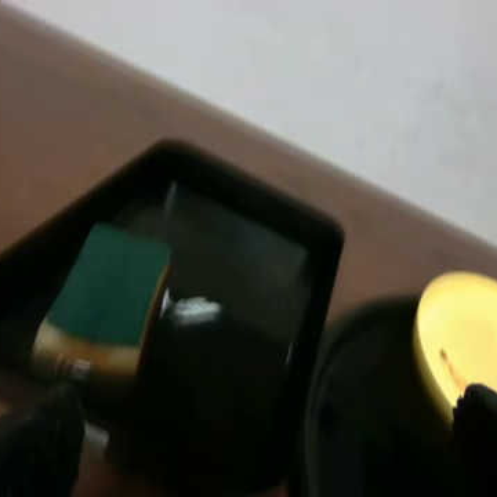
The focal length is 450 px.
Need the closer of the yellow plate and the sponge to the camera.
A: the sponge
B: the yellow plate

A

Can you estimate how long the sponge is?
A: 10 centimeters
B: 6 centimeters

A

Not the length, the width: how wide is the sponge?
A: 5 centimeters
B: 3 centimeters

A

